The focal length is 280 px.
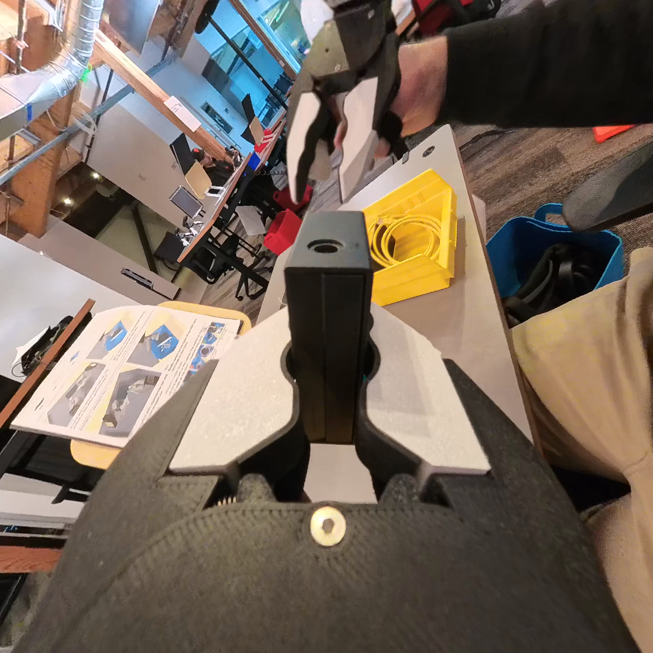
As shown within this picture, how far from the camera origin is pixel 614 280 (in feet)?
2.45

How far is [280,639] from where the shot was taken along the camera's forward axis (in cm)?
3.7

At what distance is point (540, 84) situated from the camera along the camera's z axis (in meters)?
0.26

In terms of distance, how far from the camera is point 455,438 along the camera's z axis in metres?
0.07

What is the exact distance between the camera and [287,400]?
7.8cm

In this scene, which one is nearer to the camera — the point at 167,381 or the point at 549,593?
the point at 549,593

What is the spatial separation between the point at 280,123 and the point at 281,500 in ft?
14.86

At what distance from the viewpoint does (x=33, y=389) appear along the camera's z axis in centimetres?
136.4

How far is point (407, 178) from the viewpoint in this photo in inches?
30.18

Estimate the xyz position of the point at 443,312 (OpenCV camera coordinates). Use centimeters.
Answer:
(19.5, -2.2, 46.9)

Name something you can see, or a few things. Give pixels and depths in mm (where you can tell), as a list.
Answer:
- grey table (460,339): 420 mm
- yellow ethernet cord (406,233)
- black switch (327,284): 76 mm
- yellow bin (413,281): 485 mm
- wooden stand (94,454): 485 mm
- blue tub (563,255): 836 mm

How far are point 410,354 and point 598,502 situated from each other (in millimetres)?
422

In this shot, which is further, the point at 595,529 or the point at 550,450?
the point at 550,450

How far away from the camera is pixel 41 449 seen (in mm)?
1724

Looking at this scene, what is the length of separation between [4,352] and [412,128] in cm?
505.1

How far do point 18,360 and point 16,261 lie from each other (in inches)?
129.22

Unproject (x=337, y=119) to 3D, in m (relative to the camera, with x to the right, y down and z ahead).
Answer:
(0.012, -0.200, 0.278)

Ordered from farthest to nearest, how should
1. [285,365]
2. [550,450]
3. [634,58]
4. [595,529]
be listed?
[550,450] → [595,529] → [634,58] → [285,365]
